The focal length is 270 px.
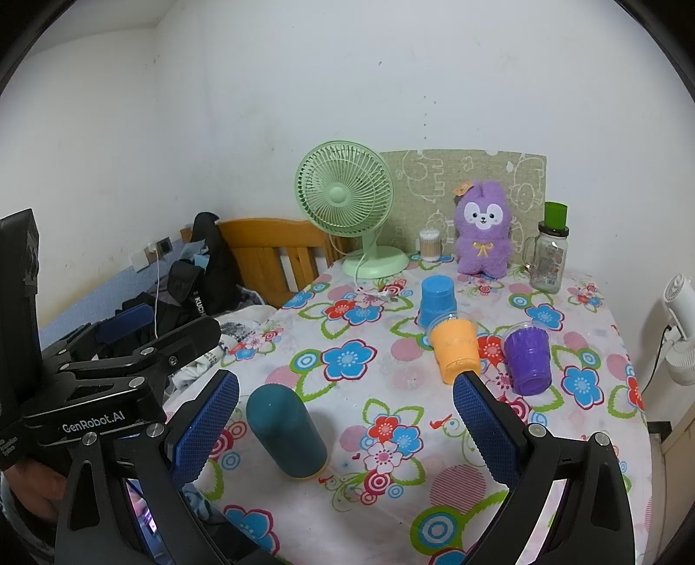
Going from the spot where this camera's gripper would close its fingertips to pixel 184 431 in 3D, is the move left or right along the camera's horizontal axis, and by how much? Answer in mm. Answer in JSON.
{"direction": "left", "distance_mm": 52}

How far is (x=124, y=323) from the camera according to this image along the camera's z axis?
0.530 feet

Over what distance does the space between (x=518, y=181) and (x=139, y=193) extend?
5.188 feet

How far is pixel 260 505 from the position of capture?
215mm

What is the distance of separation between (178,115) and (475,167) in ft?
4.153

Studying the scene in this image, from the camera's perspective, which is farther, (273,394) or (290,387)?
(290,387)

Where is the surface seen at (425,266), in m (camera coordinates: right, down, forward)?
(0.201, -0.077, 0.649)

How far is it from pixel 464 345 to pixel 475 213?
0.358 metres

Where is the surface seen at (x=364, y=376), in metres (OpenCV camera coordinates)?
(0.027, 0.114, 0.374)

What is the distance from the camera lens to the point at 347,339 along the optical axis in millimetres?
457

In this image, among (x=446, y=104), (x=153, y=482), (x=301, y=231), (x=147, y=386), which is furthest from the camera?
(x=301, y=231)

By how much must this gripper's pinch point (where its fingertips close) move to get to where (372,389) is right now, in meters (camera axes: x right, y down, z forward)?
(0.036, 0.089, 0.221)

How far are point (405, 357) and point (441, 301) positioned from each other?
103 mm

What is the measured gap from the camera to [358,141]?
0.636 metres

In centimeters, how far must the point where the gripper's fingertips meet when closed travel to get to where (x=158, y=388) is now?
8.9

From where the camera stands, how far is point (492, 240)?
0.513 meters

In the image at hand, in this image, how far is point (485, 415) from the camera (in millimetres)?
80

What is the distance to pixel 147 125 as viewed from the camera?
36.15 inches

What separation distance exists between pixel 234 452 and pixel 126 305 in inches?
43.14

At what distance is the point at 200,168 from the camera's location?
3.159 feet

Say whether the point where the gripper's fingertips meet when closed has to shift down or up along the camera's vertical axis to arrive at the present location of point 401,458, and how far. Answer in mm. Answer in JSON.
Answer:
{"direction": "down", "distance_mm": 141}

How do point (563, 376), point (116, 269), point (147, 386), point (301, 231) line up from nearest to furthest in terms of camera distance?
point (147, 386) < point (563, 376) < point (301, 231) < point (116, 269)

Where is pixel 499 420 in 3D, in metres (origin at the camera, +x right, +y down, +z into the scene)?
(0.052, 0.041, 0.072)

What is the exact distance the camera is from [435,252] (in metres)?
0.654

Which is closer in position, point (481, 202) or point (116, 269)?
point (481, 202)

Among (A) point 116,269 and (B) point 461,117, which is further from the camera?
(A) point 116,269

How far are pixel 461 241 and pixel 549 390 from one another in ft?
1.293
